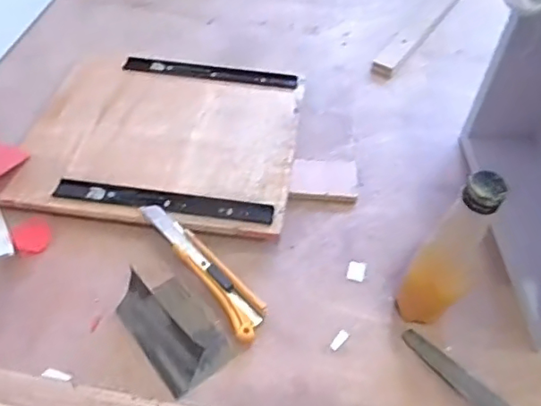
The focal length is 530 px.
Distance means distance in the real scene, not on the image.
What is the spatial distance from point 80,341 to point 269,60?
470 mm

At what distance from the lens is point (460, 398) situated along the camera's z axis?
1.611 feet

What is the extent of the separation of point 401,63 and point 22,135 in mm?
520

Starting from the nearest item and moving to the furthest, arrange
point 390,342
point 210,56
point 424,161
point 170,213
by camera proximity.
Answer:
point 390,342 < point 170,213 < point 424,161 < point 210,56

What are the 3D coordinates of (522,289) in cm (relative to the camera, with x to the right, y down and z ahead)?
(26.4, 9.0, 55.0)

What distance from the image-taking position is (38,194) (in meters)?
0.603

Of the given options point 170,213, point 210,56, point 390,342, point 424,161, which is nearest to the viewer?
point 390,342

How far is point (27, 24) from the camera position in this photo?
2.766 ft

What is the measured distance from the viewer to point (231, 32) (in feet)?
2.708

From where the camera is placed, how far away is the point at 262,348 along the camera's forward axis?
517 millimetres

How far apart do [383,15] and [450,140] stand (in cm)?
29.7

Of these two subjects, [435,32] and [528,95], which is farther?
[435,32]

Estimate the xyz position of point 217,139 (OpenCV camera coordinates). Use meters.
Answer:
(-0.066, -0.080, 0.669)

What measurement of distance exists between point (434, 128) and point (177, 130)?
339mm

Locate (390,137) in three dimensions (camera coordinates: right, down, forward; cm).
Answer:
(15.8, -8.7, 69.9)

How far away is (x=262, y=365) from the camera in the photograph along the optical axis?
1.661ft

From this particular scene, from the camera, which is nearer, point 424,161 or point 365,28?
point 424,161

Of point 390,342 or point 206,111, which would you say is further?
point 206,111

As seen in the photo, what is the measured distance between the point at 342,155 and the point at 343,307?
0.695 feet

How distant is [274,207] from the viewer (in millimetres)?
591

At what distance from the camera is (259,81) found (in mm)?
743

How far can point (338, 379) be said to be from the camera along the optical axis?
1.649 feet

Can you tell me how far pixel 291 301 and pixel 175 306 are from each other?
118 millimetres
